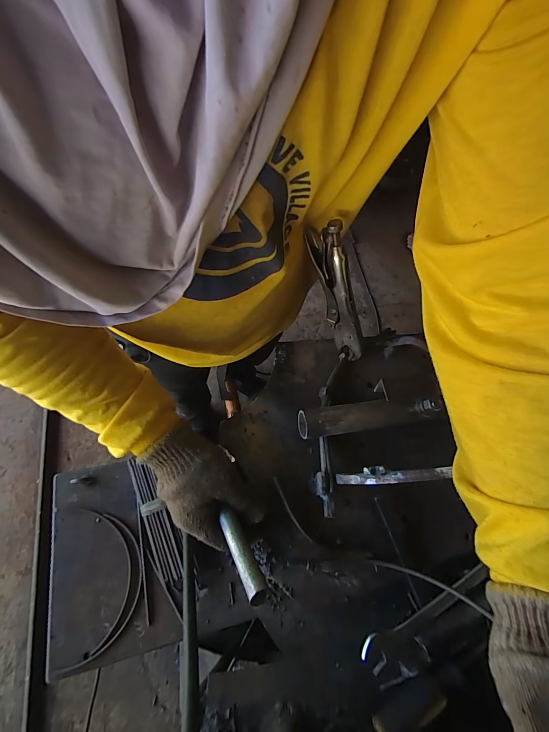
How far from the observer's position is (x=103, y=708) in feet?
2.805

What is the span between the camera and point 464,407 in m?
0.235

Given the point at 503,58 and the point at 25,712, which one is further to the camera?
the point at 25,712

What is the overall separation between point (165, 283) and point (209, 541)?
247mm

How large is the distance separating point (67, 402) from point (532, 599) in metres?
0.381

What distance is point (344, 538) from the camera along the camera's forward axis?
35.5cm

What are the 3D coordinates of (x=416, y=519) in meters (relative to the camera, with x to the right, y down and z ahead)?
(0.167, 0.181, 0.373)

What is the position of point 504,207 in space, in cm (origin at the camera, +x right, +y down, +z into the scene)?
(12.5, -8.6, 17.3)

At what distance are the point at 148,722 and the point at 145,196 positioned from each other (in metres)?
1.306

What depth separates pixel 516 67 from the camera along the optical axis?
13.9 centimetres

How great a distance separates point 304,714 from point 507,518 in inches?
12.01

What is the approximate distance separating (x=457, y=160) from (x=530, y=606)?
10.95 inches

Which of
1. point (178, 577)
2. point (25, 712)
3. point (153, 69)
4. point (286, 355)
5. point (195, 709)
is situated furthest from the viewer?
point (25, 712)

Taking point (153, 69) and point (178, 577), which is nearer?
point (153, 69)

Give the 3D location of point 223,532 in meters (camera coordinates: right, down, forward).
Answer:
(-0.050, 0.164, 0.314)

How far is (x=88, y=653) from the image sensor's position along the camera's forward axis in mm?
515

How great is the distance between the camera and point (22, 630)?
0.912m

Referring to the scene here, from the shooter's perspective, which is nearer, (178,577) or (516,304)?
(516,304)

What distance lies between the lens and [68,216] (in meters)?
0.183

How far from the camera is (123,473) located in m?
0.623

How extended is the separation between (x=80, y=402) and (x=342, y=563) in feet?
1.035

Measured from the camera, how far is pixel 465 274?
20.9 centimetres

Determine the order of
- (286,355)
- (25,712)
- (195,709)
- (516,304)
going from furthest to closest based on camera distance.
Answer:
(25,712)
(286,355)
(195,709)
(516,304)
